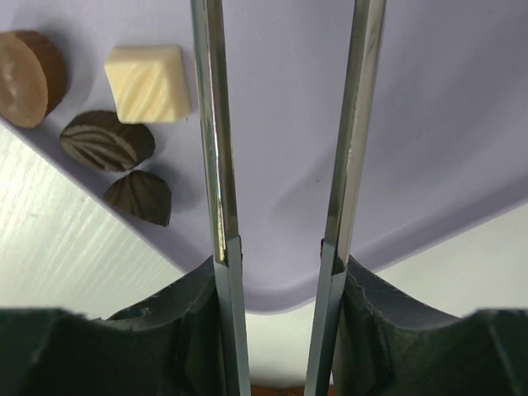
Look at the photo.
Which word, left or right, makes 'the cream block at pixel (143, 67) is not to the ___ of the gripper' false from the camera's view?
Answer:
Left
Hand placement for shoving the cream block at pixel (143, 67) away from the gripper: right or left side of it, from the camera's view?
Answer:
Right
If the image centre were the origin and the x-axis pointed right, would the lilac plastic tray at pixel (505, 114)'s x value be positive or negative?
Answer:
Positive
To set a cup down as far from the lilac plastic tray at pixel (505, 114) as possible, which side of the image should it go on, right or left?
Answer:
Left
